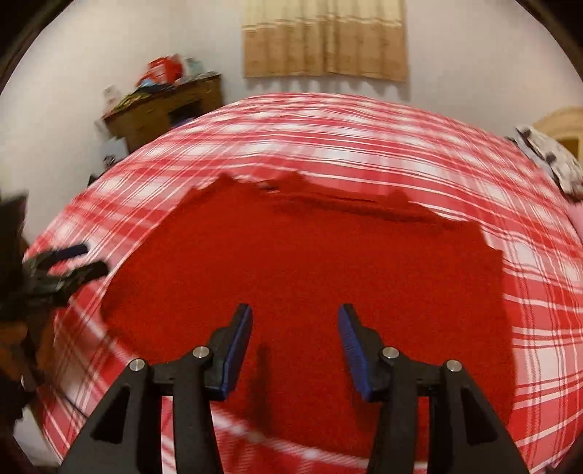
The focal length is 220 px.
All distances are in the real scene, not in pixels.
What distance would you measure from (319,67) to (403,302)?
6.743ft

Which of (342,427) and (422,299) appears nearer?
(342,427)

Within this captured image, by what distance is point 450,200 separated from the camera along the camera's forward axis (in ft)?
0.88

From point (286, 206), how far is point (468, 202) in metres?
0.28

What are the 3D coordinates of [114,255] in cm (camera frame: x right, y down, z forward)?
(-25.5, 0.9, 23.8)

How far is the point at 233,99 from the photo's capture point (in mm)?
1990

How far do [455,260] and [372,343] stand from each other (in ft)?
0.57

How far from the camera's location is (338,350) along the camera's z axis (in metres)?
0.14

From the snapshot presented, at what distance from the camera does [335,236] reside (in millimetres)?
225

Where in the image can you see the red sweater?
[310,263]

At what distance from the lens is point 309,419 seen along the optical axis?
110mm

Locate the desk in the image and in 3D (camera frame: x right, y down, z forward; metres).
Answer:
(164,106), at (-1.097, -1.199, 1.338)

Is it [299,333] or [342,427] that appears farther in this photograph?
[299,333]

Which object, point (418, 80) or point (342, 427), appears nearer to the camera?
point (342, 427)

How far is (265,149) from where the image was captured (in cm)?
41.1

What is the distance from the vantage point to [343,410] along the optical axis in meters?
0.11

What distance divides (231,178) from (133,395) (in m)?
0.29

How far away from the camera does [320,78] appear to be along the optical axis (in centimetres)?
159.1

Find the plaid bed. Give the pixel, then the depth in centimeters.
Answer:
(364, 139), 44.0 centimeters

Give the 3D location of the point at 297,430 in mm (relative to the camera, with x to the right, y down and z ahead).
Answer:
(2, 114, 104)
